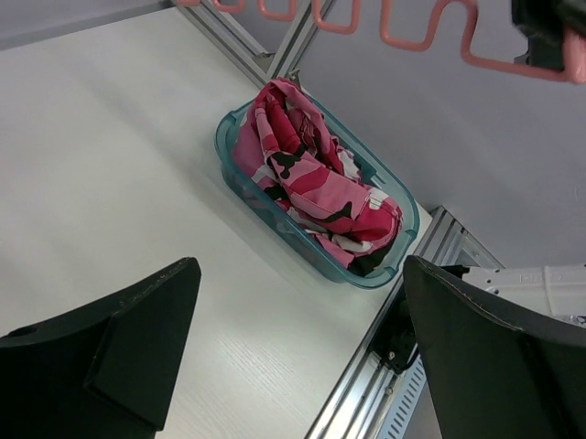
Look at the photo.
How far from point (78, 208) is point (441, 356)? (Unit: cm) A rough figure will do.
roughly 50 cm

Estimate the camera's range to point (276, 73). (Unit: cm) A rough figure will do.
Maybe 69 cm.

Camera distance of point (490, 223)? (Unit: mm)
I'd say 775 mm.

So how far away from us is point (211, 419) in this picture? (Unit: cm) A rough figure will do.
Somewhere near 44 cm.

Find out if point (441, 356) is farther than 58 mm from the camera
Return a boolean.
true

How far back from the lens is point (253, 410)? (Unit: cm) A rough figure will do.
Approximately 47 cm.

